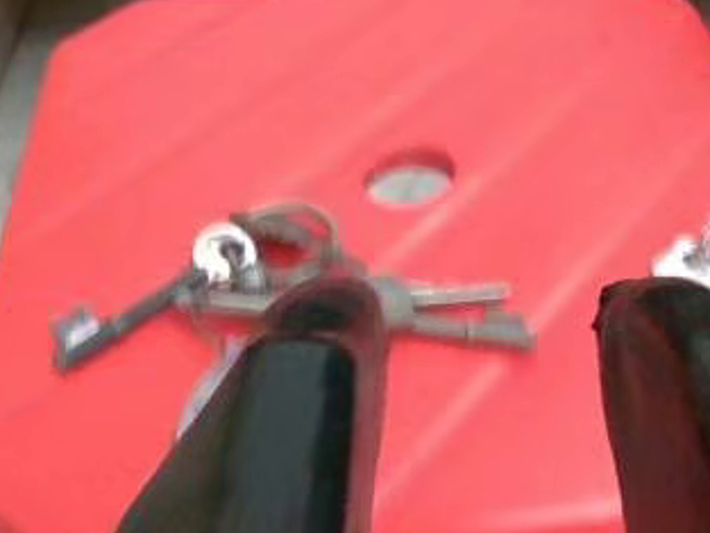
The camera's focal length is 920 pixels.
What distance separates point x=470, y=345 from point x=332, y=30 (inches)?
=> About 6.8in apart.
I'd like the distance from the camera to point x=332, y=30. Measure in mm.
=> I'd estimate 370mm.
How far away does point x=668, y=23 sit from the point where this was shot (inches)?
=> It's 14.2in away.
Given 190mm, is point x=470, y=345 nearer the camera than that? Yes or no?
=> No.
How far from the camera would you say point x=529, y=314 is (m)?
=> The camera is 0.255m from point x=529, y=314.
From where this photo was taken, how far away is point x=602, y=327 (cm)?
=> Depth: 9.9cm.
